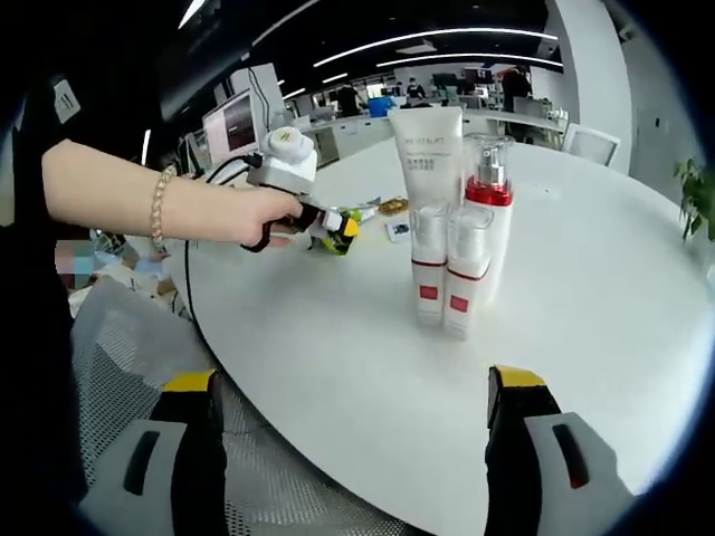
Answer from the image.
Guess how far the red collar at 489,197 is from the lens.
A) 14.4 centimetres
B) 9.3 centimetres
Answer: A) 14.4 centimetres
How far from the tall white tube at 427,151 is the spot at 267,87?
A) 458.0 centimetres
B) 223.6 centimetres
C) 53.3 centimetres
D) 109.1 centimetres
Answer: A) 458.0 centimetres
Which one's nearer, the tall white tube at 427,151 or the spot at 369,315?
A) the spot at 369,315
B) the tall white tube at 427,151
Answer: B) the tall white tube at 427,151
Taking 210 centimetres as the threshold, is the spot at 325,80 beyond it from the camera?
A) Yes
B) No
Answer: A) Yes
The spot at 378,306 vs the spot at 450,191: how much deeper into the scene is the first?
A) 8.4 centimetres
B) 5.6 centimetres
Answer: A) 8.4 centimetres
What distance separates the spot at 295,168 from the camera?
A) 24.6 centimetres
B) 130.1 centimetres
C) 74.7 centimetres
D) 42.9 centimetres
Answer: A) 24.6 centimetres
